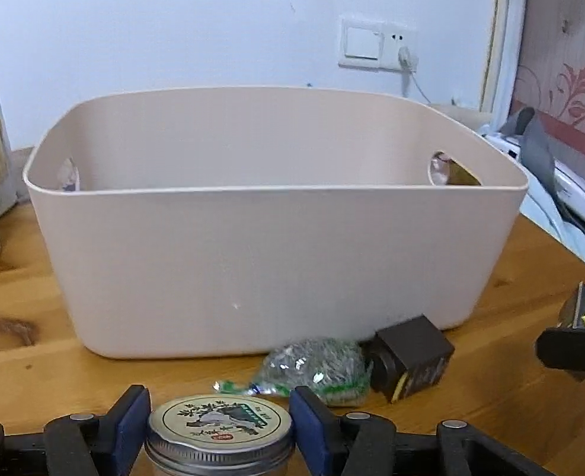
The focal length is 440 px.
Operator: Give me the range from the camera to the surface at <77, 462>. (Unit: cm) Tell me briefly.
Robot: The z-distance from the camera to the surface at <77, 462> is 7.0 centimetres.
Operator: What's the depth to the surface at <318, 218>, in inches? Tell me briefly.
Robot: The surface at <318, 218> sits 7.7 inches from the camera.
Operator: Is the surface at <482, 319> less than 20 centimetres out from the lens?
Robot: No.
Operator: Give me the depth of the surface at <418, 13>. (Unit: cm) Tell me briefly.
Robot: In this image, the depth of the surface at <418, 13> is roughly 72.0 centimetres.
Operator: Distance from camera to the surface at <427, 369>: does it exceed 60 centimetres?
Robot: No.
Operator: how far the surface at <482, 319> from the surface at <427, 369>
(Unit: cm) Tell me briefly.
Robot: Measured point to point, the surface at <482, 319> and the surface at <427, 369> are 10.6 centimetres apart.
